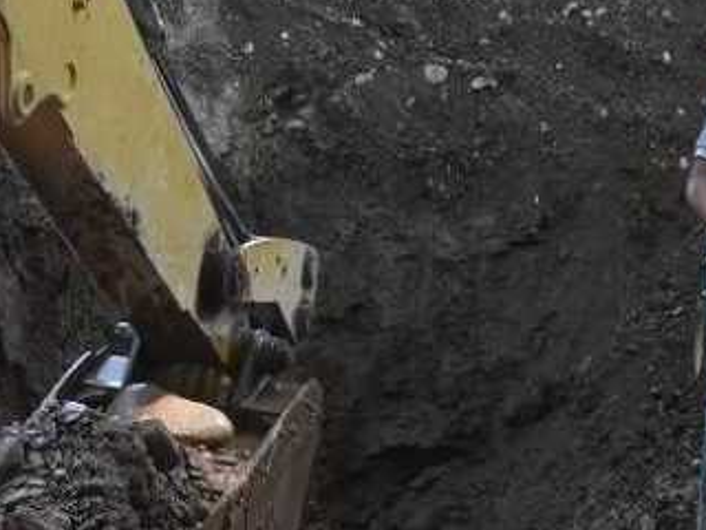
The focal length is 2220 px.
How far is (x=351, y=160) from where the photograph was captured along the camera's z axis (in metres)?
8.07

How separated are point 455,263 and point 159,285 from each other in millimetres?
2613

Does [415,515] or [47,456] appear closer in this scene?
[47,456]

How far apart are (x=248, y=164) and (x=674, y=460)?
78.6 inches

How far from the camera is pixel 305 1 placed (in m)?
8.41

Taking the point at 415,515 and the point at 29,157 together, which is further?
the point at 415,515

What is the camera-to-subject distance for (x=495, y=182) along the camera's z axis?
803 centimetres

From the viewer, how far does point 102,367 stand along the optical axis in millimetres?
5731

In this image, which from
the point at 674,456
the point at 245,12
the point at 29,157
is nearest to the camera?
the point at 29,157

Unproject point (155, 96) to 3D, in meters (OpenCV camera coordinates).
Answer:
(-0.46, -0.40, 5.22)

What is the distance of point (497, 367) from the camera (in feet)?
25.5

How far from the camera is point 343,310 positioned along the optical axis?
7.86 meters

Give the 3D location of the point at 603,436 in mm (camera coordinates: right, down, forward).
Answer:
(836, 571, 7361)

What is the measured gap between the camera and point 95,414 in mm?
5323

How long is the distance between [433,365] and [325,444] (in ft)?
1.55

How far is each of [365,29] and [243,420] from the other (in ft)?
9.48

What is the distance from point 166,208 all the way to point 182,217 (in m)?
0.09

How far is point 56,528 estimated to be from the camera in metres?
4.98

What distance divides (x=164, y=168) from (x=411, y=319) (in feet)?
8.60

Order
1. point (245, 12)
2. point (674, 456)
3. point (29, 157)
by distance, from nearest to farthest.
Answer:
point (29, 157), point (674, 456), point (245, 12)

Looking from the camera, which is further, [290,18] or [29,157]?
[290,18]

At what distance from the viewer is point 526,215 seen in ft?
26.1

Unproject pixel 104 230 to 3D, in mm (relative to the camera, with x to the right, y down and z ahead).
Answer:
(-577, -79, 5187)
